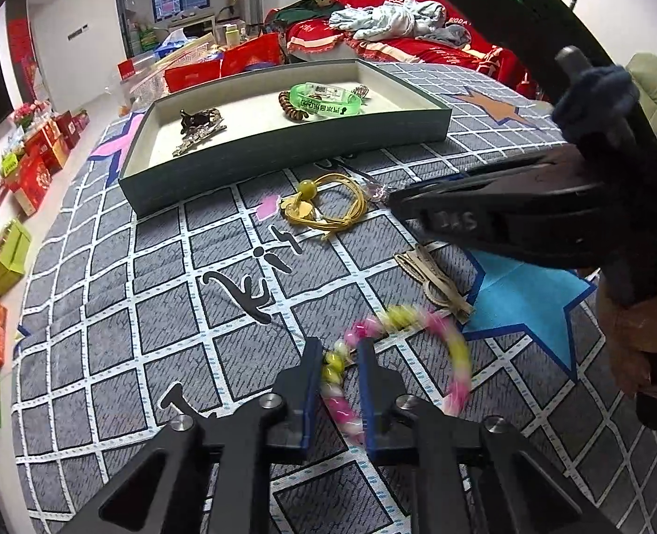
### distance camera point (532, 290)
0.148m

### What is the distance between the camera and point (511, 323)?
0.135m

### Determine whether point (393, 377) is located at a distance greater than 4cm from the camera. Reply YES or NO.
YES

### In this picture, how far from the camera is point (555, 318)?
0.135m

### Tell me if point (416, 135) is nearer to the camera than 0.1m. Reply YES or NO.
NO

